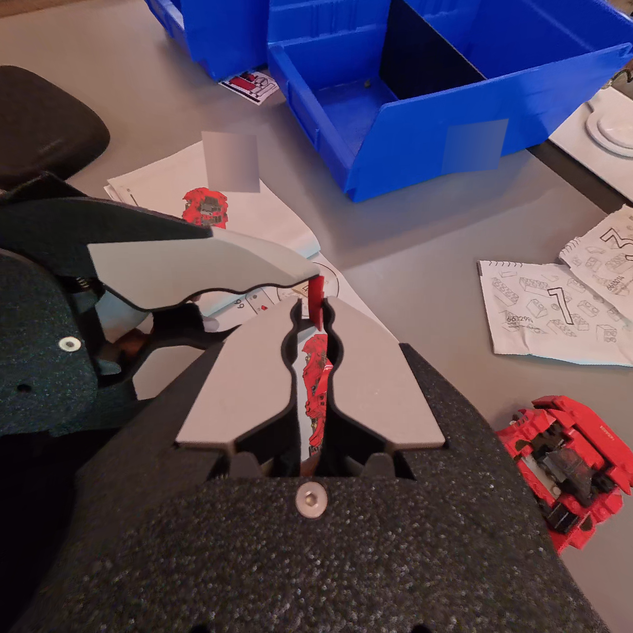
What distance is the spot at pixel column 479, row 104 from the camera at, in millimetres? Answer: 216 mm
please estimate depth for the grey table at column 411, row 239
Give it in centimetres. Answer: 27 cm
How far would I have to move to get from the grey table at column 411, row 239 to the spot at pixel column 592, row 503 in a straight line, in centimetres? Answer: 23 cm
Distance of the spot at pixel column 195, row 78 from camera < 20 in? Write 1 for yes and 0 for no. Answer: 1
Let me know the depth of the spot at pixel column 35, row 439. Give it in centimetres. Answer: 18 cm
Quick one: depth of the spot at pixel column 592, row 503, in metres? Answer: 0.17 m
